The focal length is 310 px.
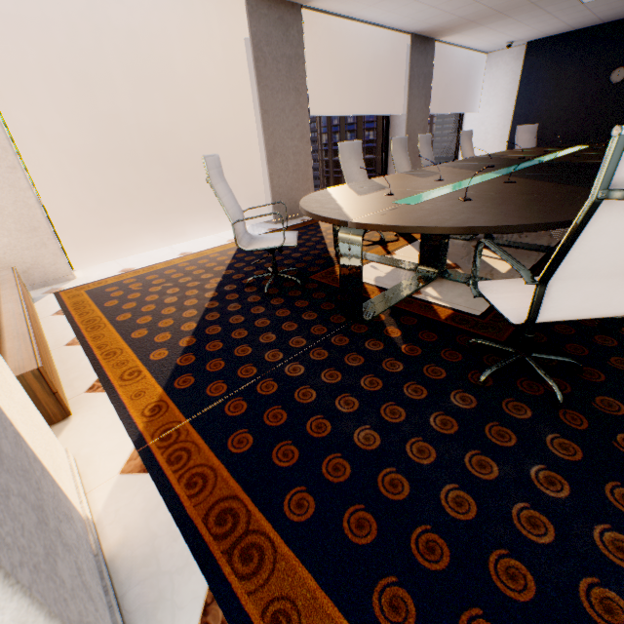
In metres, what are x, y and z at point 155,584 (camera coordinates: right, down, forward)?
(-0.50, 0.88, 1.00)

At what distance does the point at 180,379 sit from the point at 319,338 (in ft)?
3.02

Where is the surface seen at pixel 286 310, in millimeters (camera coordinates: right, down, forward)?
(-214, -12, 2582)

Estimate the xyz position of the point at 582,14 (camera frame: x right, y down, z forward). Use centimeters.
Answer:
(528, -582, 609)

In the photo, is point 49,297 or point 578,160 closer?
point 49,297

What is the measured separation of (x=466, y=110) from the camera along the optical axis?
9.48 meters

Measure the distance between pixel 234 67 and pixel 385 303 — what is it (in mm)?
4505

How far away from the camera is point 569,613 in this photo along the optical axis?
2.85 feet

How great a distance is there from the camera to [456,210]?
6.67 feet

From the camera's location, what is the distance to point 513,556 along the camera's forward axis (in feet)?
3.26

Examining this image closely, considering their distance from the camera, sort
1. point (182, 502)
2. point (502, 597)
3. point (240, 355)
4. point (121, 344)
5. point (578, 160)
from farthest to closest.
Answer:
point (578, 160)
point (121, 344)
point (240, 355)
point (182, 502)
point (502, 597)

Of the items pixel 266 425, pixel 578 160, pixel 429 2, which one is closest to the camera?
pixel 266 425

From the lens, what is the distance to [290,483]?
127 centimetres

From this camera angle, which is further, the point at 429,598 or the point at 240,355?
the point at 240,355

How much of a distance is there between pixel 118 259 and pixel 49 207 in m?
0.91

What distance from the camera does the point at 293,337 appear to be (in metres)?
2.21

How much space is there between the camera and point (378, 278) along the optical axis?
120 inches

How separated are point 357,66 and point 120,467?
80302 mm

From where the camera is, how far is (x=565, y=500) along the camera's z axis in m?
1.13

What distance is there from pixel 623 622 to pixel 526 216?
169 cm

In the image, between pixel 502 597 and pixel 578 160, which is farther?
pixel 578 160

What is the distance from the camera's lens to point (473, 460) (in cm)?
129

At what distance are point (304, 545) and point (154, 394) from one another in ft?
3.90
